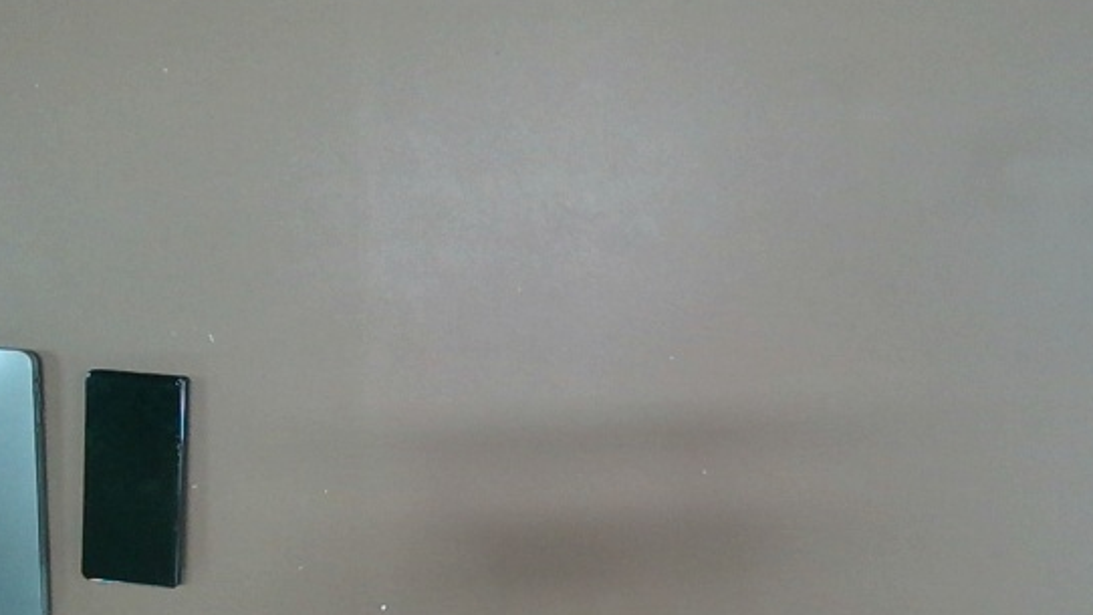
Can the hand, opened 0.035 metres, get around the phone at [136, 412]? nope
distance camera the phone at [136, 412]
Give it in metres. approximately 0.561 metres
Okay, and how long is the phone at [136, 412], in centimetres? approximately 15.5 centimetres
